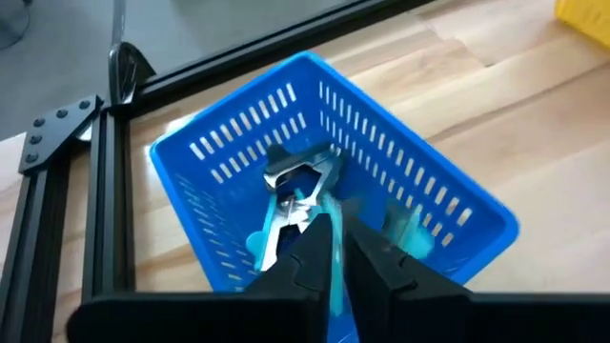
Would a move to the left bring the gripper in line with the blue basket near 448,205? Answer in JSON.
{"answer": false}

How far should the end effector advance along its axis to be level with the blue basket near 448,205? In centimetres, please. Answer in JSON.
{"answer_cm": 2.9}

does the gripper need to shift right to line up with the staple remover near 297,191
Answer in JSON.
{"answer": false}

